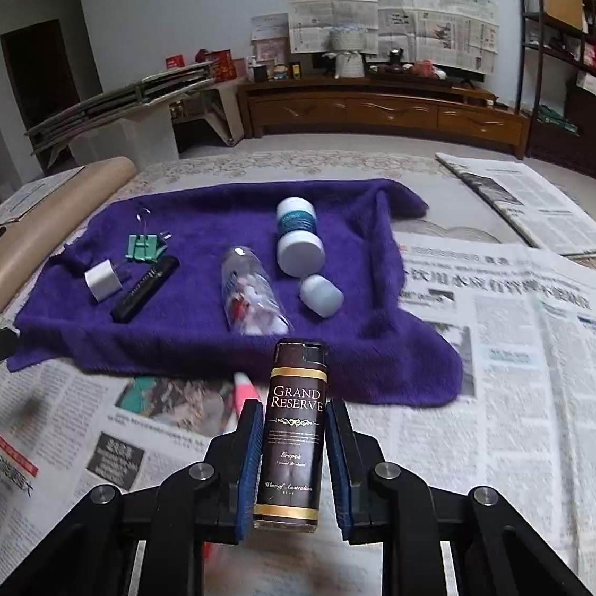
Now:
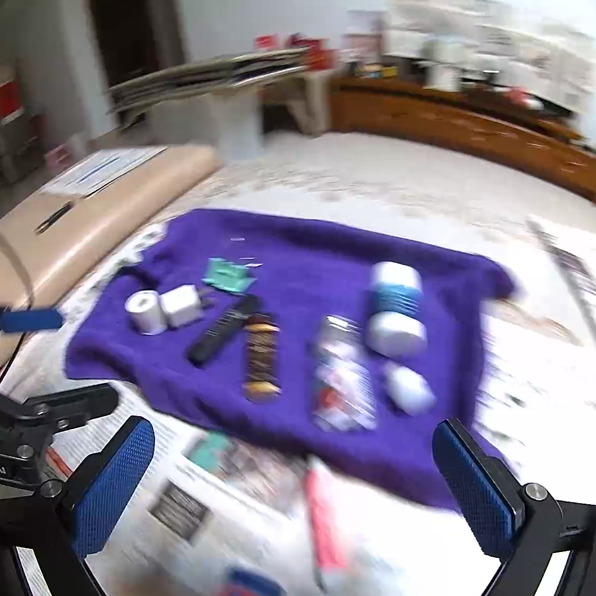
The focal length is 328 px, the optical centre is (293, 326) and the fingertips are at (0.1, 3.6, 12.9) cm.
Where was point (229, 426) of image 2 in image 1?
[150, 361]
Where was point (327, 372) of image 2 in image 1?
[233, 290]
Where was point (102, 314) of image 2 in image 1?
[36, 302]
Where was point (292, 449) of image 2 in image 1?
[217, 372]
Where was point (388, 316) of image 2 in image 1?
[286, 236]
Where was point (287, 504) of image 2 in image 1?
[219, 430]
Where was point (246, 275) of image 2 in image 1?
[161, 244]
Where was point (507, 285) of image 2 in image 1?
[405, 197]
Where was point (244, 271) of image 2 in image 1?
[159, 240]
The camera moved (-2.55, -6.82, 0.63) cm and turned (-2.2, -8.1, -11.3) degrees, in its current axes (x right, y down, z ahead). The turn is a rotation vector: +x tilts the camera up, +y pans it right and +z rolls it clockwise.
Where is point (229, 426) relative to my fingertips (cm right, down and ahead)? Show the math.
Match in image 1: (150, 361)
Lens distortion: small
With the camera's turn undone = (150, 361) rotated by (2.2, 8.1, 11.3) degrees = (200, 324)
Shift in y = 324 - 426 = -102 px
Pixels from centre = 324 - 326 = -2 px
Depth = (focal length * move down - pixels from centre * move ahead) / shift = (328 * (-6.82) - (-2) * 0.63) / (-102) = (-2236.96 - (-1.26)) / (-102) = -2235.7 / (-102) = 21.9 cm
Right of the camera ≈ -4.5 cm
Down from the camera ≈ 7.0 cm
From the fingertips = (right, down, depth) - fingertips = (-4.5, 7.0, 21.9) - (0.1, 3.6, 12.9) = (-4.6, 3.4, 9.0) cm
Between the fingers? no
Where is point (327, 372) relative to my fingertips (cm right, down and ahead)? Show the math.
Match in image 1: (233, 290)
Lens distortion: small
With the camera's turn undone = (233, 290) rotated by (2.2, 8.1, 11.3) degrees = (289, 271)
Shift in y = 271 - 372 = -101 px
Pixels from centre = 271 - 326 = -55 px
Depth = (focal length * move down - pixels from centre * move ahead) / shift = (328 * (-6.82) - (-55) * 0.63) / (-101) = (-2236.96 - (-34.65)) / (-101) = -2202.31 / (-101) = 21.8 cm
Right of the camera = (x - centre x) * depth / focal length = (327 - 293) * 21.8 / 328 = 2.3 cm
Down from the camera = (y - centre y) * depth / focal length = (372 - 326) * 21.8 / 328 = 3.1 cm
From the fingertips = (right, down, depth) - fingertips = (2.3, 3.1, 21.8) - (0.1, 3.6, 12.9) = (2.2, -0.5, 8.9) cm
Between the fingers? no
